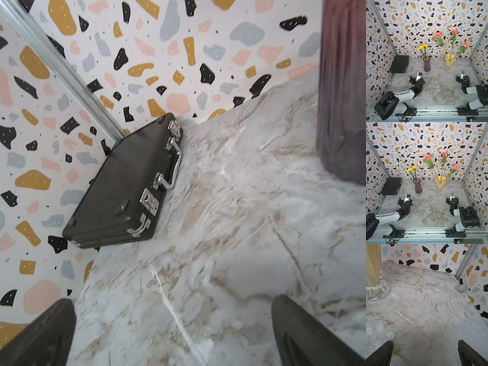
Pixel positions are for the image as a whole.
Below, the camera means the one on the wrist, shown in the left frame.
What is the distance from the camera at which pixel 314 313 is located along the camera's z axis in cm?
17.6

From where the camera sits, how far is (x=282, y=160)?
0.30 meters

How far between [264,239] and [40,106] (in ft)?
1.66

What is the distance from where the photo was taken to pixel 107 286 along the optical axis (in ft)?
1.07

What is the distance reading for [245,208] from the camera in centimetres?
28.1

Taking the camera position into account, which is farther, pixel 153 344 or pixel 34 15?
pixel 34 15

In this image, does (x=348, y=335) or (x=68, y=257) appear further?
(x=68, y=257)

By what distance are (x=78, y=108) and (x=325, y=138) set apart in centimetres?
53.4

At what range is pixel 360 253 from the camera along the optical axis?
18.7 cm

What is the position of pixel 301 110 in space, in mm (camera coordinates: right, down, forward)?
(191, -109, 349)

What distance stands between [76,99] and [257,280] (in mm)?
555

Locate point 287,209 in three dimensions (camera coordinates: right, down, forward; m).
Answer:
(0.123, 0.030, 0.249)

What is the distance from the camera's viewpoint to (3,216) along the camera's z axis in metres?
0.34

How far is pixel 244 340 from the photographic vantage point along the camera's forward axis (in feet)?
0.62

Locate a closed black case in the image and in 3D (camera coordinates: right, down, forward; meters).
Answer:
(123, 187), at (-0.111, 0.008, 0.377)

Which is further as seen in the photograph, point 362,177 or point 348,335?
point 362,177

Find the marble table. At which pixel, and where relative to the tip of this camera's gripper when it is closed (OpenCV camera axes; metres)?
[247,253], offset (0.079, 0.023, 0.147)

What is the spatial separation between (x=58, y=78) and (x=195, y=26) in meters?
0.34

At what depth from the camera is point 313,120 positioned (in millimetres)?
320
